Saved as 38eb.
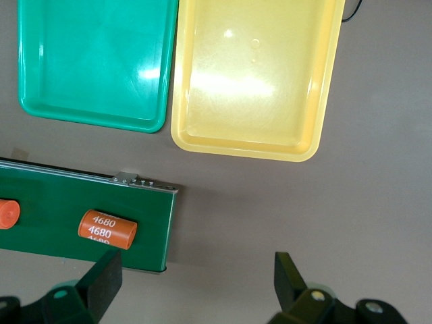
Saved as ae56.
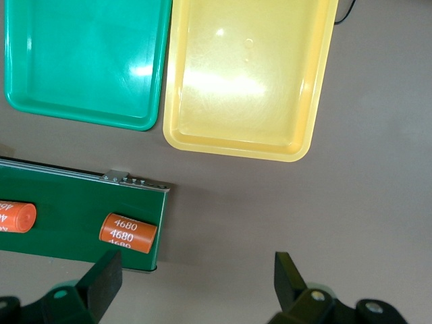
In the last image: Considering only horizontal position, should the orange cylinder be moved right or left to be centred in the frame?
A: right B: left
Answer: A: right
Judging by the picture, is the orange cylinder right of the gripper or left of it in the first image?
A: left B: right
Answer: A: left
